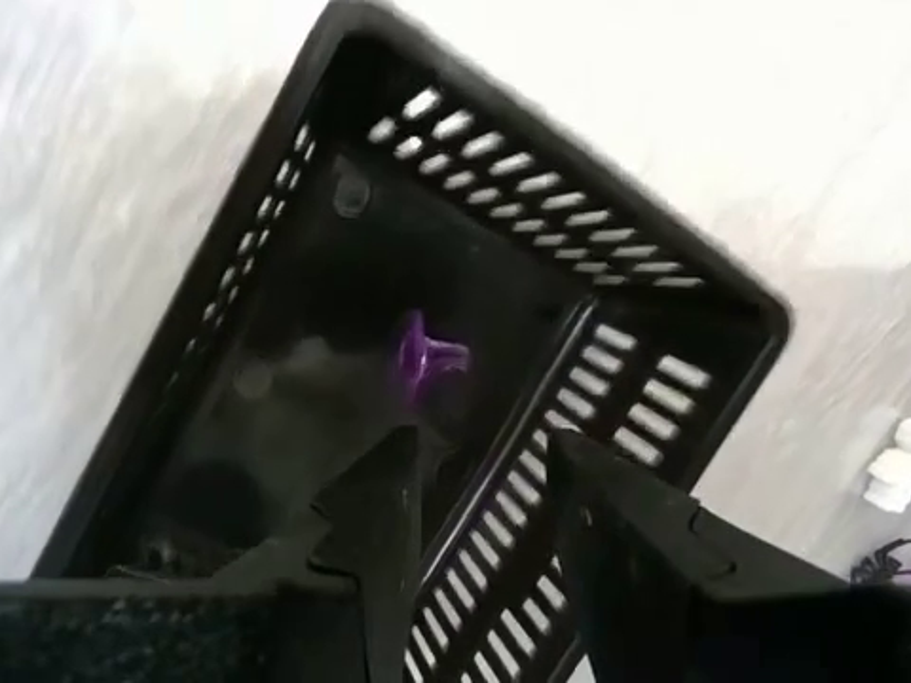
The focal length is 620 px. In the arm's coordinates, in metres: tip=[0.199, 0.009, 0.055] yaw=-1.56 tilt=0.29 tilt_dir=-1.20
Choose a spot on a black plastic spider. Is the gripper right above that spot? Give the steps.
Black plastic spider: at (866, 572)
Spot straight below the gripper: (410, 367)
Gap right in the image ≈ 0.189 m
Gap up in the image ≈ -0.102 m
Image right, in the arm's axes = (cos(yaw), sin(yaw)) = (cos(-1.56), sin(-1.56)) = (0.011, -1.000)
Image up, in the arm's axes = (-sin(yaw), cos(yaw)) = (1.000, 0.011)
Move = gap right * image right + gap up * image up = 0.189 * (0.011, -1.000) + (-0.102) * (1.000, 0.011) = (-0.100, -0.190) m
Goal = tip + move = (0.199, 0.009) + (-0.100, -0.190) = (0.099, -0.181) m
Length of the move = sqrt((-0.100)^2 + (-0.190)^2) = 0.215 m
Lined up (within 0.02 m)? 0.215 >= 0.02, so no
